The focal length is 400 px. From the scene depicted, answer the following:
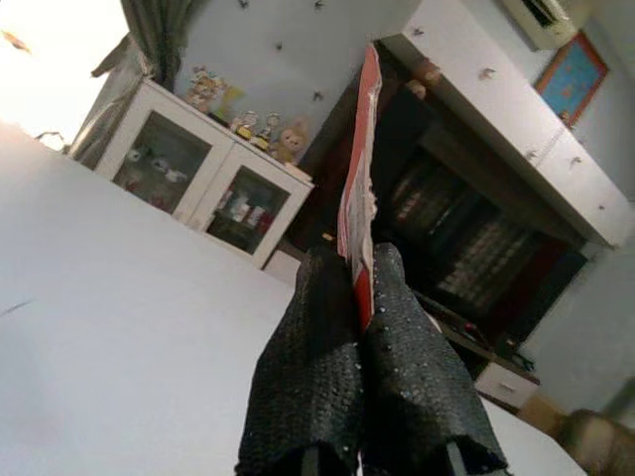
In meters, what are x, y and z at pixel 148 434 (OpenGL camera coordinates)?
(-0.101, -0.123, -0.244)

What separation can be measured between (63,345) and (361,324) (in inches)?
10.94

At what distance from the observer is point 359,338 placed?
6.7cm

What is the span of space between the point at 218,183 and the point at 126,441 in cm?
127.0

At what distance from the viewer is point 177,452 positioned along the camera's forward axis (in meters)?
0.243

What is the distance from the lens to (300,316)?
68 mm

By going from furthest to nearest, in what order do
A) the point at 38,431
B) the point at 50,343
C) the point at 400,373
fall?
1. the point at 50,343
2. the point at 38,431
3. the point at 400,373

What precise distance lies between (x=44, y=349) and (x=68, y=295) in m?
0.075

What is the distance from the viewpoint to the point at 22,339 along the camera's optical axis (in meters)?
0.256

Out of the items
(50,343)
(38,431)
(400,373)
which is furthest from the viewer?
(50,343)

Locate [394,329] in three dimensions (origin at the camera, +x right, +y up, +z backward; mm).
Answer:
(13, -16, -65)

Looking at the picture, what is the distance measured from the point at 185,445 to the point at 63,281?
18.4 cm

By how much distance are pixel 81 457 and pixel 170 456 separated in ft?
0.161

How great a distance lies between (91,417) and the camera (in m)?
0.232

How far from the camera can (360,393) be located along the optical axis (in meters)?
0.060

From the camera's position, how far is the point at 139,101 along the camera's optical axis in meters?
1.290

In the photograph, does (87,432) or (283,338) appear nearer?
(283,338)

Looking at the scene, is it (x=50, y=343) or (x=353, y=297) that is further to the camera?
(x=50, y=343)

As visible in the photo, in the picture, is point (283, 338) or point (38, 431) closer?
point (283, 338)

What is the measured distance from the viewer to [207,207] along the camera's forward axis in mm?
1456

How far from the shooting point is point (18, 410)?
0.697 ft

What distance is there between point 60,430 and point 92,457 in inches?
0.92

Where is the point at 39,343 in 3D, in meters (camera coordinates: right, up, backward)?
(-0.180, -0.072, -0.261)
